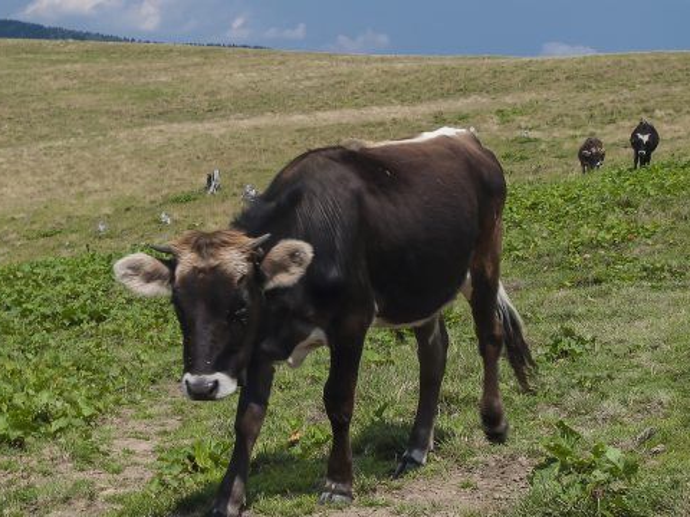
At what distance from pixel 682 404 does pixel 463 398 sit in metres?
2.18

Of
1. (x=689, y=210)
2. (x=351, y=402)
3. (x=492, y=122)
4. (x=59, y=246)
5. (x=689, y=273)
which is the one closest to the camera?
(x=351, y=402)

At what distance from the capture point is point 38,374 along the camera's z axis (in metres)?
10.8

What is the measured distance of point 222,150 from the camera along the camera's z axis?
48.8 metres

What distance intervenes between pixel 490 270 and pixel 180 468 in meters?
3.34

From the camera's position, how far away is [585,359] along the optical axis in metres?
10.2

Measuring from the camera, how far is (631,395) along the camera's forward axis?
8.56m

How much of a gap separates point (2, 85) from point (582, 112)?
51.0m

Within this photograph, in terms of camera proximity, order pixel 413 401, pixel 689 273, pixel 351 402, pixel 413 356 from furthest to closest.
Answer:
pixel 689 273 > pixel 413 356 > pixel 413 401 > pixel 351 402

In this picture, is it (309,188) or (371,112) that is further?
(371,112)

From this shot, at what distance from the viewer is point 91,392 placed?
34.3 ft

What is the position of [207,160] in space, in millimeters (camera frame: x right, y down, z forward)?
(-7230, -5185, 46556)

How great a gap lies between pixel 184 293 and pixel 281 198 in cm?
125

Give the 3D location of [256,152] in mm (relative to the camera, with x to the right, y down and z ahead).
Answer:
(-4716, -5634, 47212)

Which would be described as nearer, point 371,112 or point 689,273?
point 689,273

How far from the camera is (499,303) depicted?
8.79 m

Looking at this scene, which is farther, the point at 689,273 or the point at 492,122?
the point at 492,122

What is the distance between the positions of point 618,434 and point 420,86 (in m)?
61.8

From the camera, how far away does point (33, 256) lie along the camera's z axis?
2904 cm

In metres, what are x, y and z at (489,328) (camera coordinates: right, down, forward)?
(1.35, 0.65, 8.35)

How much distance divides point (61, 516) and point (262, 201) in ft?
9.47

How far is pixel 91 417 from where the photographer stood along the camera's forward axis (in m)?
9.69

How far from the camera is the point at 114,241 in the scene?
29.7 m
